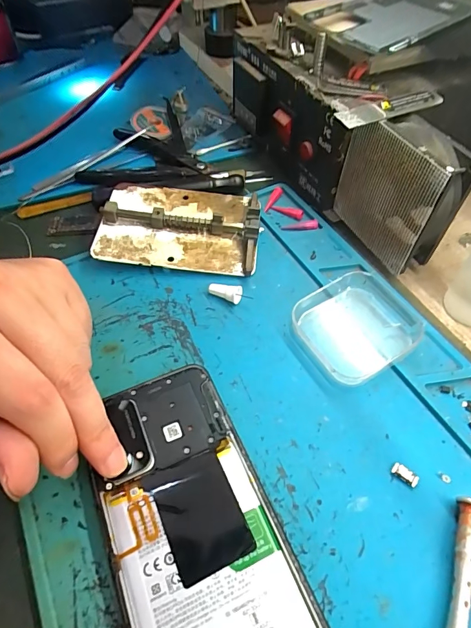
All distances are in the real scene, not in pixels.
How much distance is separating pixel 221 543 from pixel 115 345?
129mm

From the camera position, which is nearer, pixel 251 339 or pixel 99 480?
pixel 99 480

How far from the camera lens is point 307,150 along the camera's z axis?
29.8 centimetres

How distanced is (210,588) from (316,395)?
0.350 feet

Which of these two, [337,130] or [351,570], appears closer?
[351,570]

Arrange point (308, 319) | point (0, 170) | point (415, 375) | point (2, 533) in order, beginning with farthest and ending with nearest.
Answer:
point (0, 170) → point (308, 319) → point (415, 375) → point (2, 533)

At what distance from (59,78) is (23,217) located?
0.255m

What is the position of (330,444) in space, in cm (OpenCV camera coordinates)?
(5.0, 6.9, 20.8)

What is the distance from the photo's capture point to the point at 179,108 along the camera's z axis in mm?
417

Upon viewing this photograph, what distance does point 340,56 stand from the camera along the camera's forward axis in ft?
0.924

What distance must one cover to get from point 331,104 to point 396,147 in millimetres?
54

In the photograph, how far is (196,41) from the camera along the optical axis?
0.506 metres

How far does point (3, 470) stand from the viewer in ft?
0.474

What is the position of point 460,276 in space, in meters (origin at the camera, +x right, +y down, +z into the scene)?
(0.150, -0.025, 0.260)

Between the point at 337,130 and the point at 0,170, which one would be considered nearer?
the point at 337,130

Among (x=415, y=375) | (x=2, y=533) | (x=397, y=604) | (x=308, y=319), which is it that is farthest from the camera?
(x=308, y=319)

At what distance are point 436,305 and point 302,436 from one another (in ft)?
0.452

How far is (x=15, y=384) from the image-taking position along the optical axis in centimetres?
15.1

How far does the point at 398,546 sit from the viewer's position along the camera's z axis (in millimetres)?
179

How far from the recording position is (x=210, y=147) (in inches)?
14.95

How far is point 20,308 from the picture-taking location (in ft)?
0.537

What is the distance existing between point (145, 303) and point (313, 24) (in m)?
0.231

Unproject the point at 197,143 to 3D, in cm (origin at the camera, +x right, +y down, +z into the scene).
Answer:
(-3.7, -16.6, 38.3)
